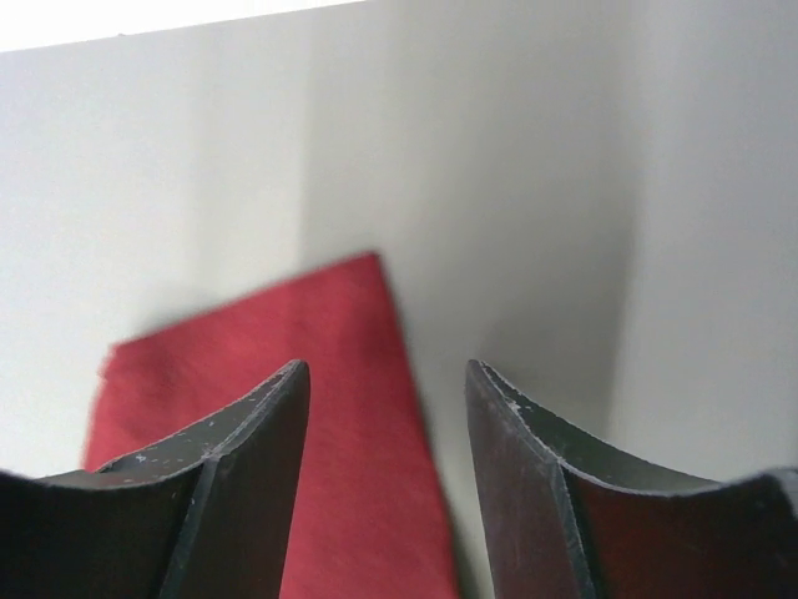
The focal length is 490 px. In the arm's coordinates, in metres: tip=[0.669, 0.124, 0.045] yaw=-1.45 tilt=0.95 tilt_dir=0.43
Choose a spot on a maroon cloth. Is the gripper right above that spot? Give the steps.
Maroon cloth: at (369, 529)
Going straight down, the gripper lands at: (400, 366)
Error right in the image: about -0.012 m
Error up in the image: about -0.057 m
Image right, in the arm's axes = (cos(yaw), sin(yaw)) = (cos(-1.45), sin(-1.45)) = (0.121, -0.993)
Image up, in the arm's axes = (-sin(yaw), cos(yaw)) = (0.993, 0.121)
Move = error right * image right + error up * image up = -0.012 * (0.121, -0.993) + (-0.057) * (0.993, 0.121) = (-0.058, 0.005) m
New position = tip + move = (0.669, 0.124) + (-0.058, 0.005) = (0.611, 0.129) m
Distance to move = sqrt((-0.058)^2 + 0.005^2) = 0.058 m
Lined up (within 0.02 m)? 0.058 >= 0.02, so no
